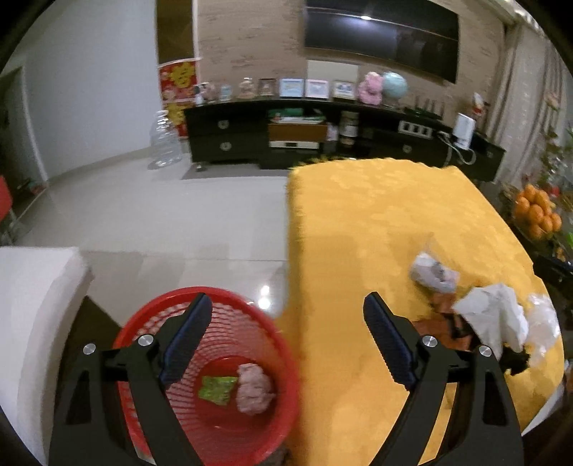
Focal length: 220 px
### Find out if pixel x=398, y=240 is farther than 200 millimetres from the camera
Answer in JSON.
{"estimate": true}

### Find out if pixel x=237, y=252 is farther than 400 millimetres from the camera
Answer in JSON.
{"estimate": true}

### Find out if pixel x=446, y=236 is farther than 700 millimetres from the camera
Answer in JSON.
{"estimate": false}

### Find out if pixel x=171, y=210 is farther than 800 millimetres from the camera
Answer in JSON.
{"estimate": true}

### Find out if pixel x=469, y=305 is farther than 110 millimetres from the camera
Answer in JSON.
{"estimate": true}

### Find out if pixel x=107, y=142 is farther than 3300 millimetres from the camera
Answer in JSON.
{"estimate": false}

